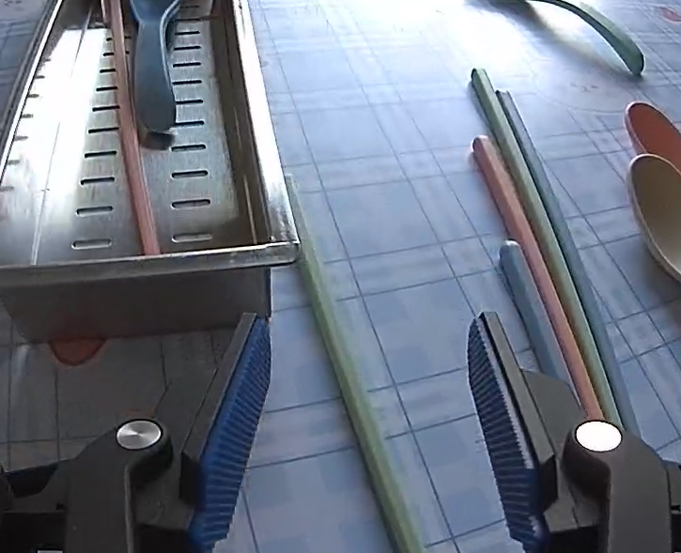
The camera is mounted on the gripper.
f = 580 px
[request] Is the spot at (495,498) out past 9 cm from the camera?
[reply] yes
[request] Is the spot at (54,25) out past 10 cm from the camera?
[reply] yes
[request] Is the spot at (432,468) out past 11 cm from the camera?
[reply] yes
